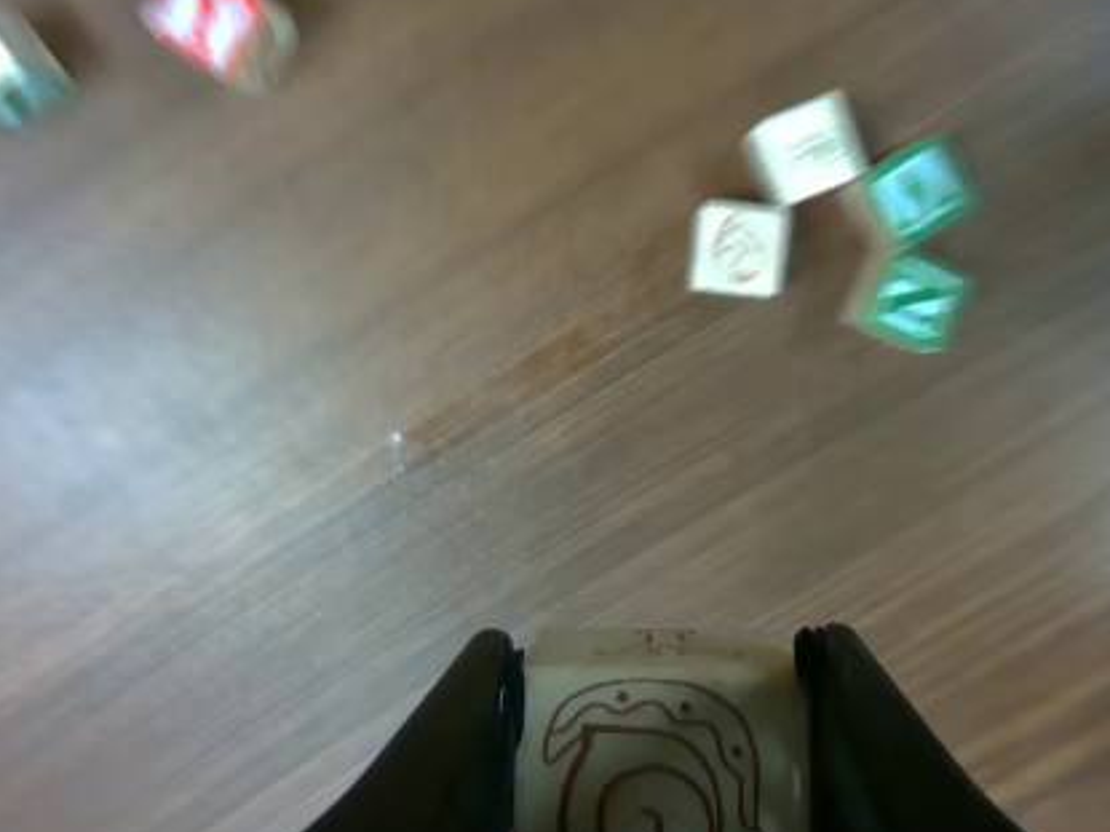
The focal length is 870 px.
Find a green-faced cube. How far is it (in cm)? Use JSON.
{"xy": [905, 308], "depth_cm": 30.3}
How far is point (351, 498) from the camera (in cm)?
33.6
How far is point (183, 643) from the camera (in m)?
0.341
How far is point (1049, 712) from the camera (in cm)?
35.8
